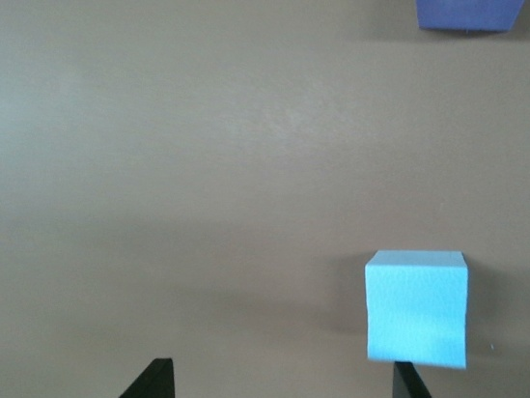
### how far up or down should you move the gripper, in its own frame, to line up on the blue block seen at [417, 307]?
That's 0.010 meters up, gripper frame.

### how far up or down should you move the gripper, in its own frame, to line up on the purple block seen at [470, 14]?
That's 0.185 meters up, gripper frame.

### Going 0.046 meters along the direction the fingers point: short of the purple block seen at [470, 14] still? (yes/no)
Yes.

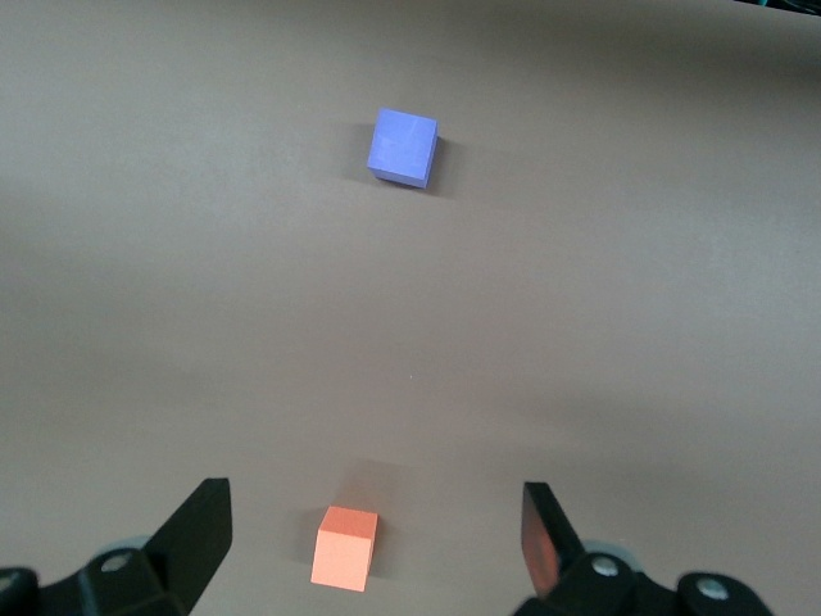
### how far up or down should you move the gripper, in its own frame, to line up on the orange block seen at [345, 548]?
That's 0.246 meters down, gripper frame.

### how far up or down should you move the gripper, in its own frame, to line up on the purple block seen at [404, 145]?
That's 0.184 meters up, gripper frame.

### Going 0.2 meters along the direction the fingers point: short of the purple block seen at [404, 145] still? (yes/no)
Yes.

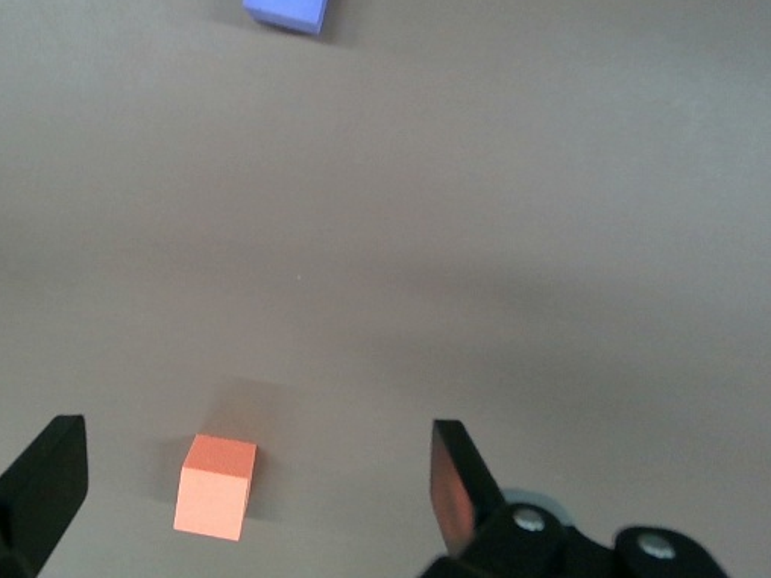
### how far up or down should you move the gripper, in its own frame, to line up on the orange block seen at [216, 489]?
That's 0.223 meters down, gripper frame.

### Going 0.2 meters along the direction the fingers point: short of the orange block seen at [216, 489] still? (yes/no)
Yes.

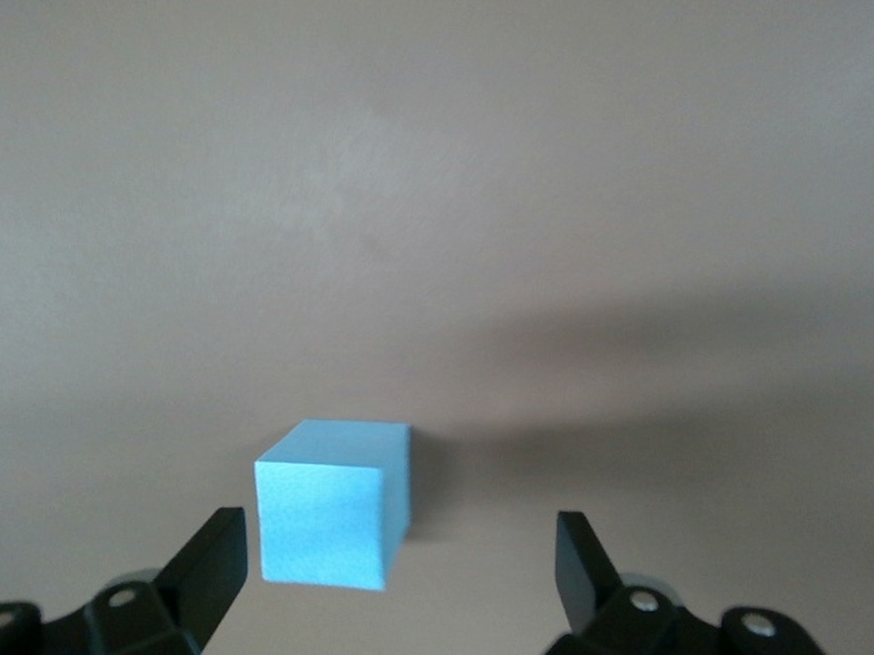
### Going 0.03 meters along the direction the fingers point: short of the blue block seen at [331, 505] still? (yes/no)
Yes.

